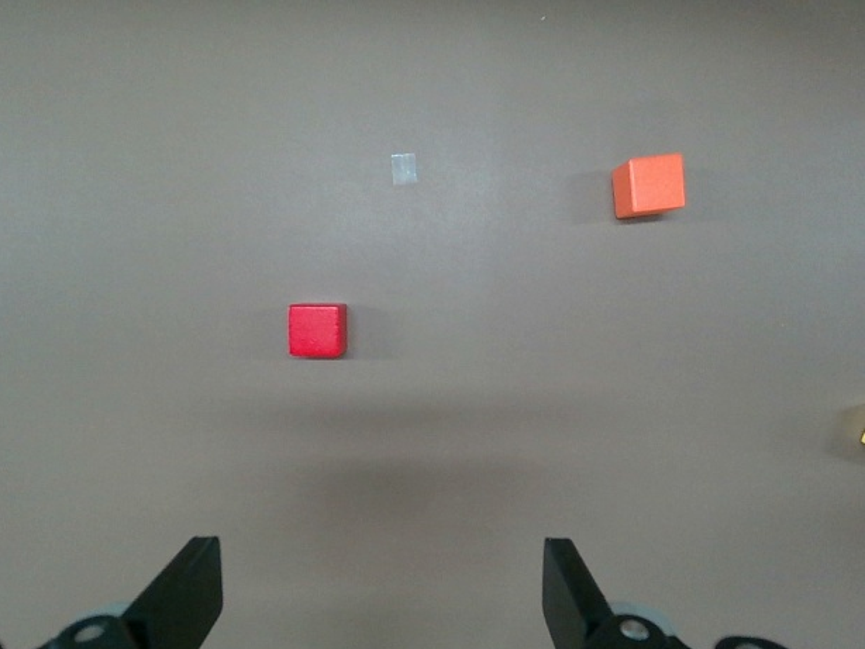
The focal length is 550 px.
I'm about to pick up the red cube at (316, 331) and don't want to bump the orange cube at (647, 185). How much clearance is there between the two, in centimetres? Approx. 27.8 cm.
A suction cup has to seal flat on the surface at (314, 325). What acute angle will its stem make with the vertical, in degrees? Approx. 2°.
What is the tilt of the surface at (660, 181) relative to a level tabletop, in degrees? Approx. 6°.
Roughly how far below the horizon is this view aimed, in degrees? Approx. 85°.
